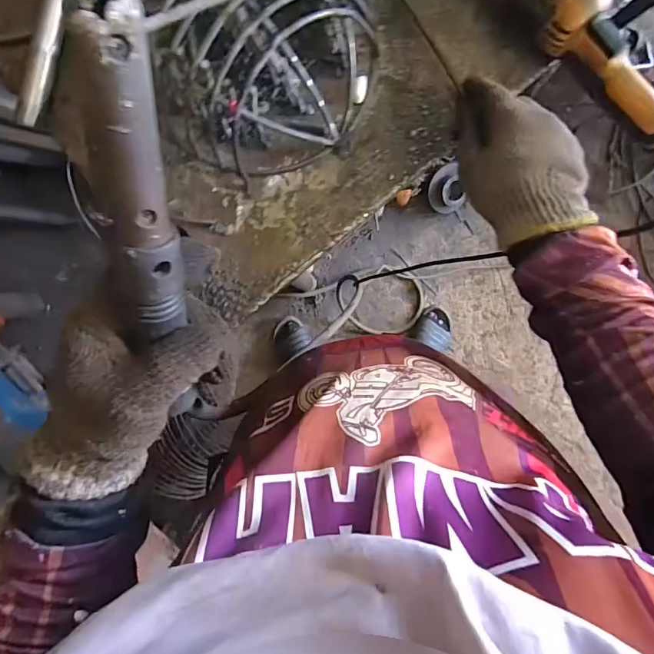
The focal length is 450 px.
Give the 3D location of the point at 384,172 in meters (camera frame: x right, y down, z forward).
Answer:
(0.054, -0.146, 0.407)

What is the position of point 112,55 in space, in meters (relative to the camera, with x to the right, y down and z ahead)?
(-0.080, -0.102, 0.160)

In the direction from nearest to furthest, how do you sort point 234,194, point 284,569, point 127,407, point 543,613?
point 543,613
point 284,569
point 127,407
point 234,194

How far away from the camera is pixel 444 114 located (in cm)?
40.6

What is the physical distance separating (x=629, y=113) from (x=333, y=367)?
0.33m

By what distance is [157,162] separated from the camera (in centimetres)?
19.7

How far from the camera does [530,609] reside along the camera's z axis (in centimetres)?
16.6

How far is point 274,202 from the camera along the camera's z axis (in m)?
0.42

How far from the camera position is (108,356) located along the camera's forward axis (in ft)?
0.83

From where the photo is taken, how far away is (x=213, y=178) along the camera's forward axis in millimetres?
416

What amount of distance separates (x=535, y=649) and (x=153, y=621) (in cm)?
14.6

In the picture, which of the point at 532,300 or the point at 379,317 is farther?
the point at 379,317

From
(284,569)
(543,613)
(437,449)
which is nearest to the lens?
(543,613)

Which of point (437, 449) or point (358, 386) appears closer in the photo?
point (437, 449)

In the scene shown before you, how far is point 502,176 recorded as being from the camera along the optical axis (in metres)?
0.34

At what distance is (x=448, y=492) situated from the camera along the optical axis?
26.1cm

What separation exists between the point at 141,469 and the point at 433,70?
0.41 meters

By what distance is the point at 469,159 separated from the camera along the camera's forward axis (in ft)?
1.20

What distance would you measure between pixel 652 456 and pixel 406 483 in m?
0.17

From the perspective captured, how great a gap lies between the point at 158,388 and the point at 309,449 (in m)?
0.10

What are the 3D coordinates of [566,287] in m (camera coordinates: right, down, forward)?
(0.174, -0.030, 0.322)

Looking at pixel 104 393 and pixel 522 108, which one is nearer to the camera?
pixel 104 393

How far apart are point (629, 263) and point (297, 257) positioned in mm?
268
